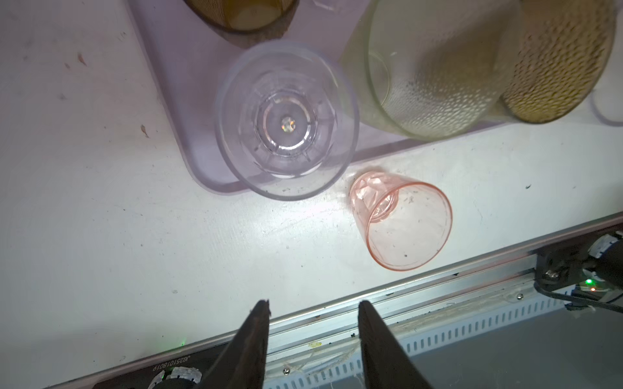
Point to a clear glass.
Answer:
(286, 120)

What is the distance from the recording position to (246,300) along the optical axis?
26.4 centimetres

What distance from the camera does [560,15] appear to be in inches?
5.54

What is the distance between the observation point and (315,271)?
266 millimetres

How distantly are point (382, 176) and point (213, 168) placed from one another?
0.176 meters

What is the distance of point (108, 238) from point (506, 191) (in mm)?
454

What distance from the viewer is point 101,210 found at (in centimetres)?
21.2

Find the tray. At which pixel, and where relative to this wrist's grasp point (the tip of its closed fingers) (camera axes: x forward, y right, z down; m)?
[189, 101], offset (0.099, -0.109, -0.126)

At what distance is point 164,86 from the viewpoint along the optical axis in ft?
0.608

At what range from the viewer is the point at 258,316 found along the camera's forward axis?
0.273 feet

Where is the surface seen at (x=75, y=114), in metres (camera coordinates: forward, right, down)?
(0.187, -0.204, -0.062)

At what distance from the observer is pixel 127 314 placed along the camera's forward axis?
0.812 feet

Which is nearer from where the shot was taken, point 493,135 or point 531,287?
point 493,135

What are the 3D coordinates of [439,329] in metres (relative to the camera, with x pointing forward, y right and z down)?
(0.319, 0.185, 0.189)

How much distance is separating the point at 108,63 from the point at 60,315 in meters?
0.256

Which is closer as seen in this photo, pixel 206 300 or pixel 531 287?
pixel 206 300

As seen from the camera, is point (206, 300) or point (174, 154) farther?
point (206, 300)

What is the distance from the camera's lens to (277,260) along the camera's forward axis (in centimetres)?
25.4

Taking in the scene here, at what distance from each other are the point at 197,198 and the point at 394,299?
27.2cm
